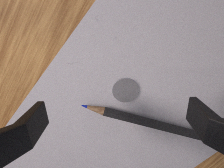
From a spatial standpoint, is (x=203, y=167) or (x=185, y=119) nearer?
(x=185, y=119)

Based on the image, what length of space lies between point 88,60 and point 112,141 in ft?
0.313

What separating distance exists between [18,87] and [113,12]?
0.114m

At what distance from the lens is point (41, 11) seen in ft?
0.423

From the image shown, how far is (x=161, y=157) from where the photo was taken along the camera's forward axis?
0.186 m

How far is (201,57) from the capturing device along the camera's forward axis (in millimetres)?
138

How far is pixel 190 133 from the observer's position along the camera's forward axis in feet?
0.522

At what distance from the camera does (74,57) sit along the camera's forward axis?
142 millimetres

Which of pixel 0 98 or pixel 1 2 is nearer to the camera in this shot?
pixel 1 2

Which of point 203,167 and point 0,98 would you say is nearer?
point 0,98

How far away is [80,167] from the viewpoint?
19.5cm

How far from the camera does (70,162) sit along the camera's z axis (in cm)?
19.3

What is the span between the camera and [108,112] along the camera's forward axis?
0.152 metres

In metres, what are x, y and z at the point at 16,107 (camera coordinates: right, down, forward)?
(-0.098, 0.024, 0.165)

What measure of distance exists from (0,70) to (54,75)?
5.0 centimetres

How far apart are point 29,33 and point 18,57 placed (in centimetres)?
2.6

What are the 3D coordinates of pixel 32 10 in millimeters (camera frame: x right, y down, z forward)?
(-63, -59, 129)
